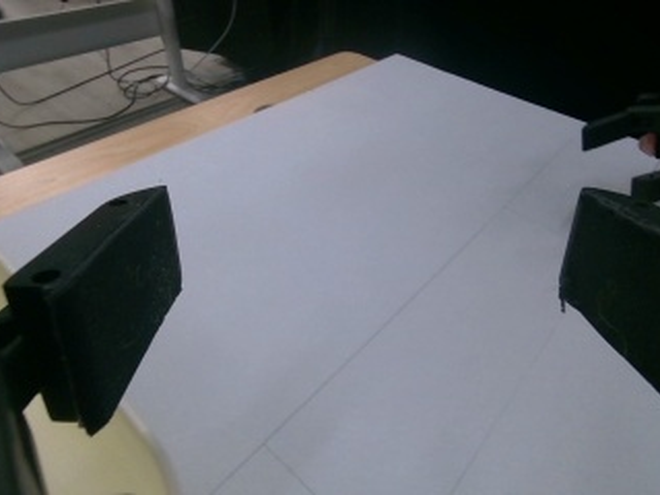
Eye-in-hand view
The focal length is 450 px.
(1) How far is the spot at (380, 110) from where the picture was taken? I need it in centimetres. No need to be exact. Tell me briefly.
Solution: Depth: 56 cm.
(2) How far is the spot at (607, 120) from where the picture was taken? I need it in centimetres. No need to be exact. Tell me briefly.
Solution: Depth: 38 cm.
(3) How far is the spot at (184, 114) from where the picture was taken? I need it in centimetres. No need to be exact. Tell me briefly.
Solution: Depth: 57 cm.
